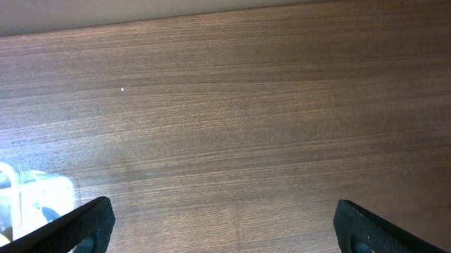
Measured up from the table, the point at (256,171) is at 0mm.
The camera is 310mm above the table.
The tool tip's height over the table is 210mm.
